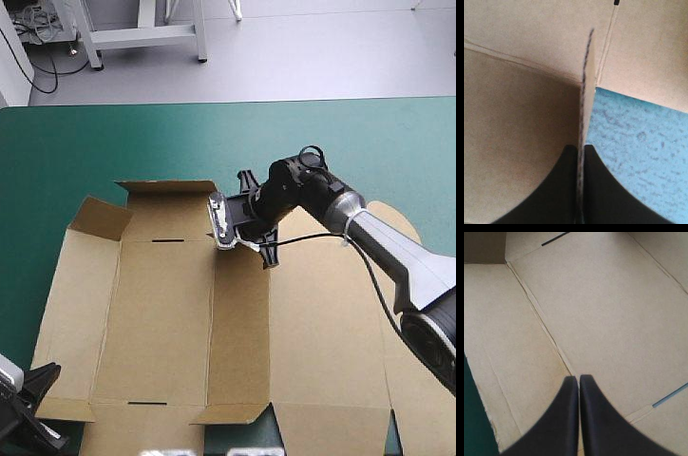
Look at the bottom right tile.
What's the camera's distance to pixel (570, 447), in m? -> 0.064m
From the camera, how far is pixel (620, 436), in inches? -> 2.7in
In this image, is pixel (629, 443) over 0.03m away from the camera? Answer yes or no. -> yes
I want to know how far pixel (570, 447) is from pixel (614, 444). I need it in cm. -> 1.2cm
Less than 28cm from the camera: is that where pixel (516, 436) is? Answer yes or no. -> yes
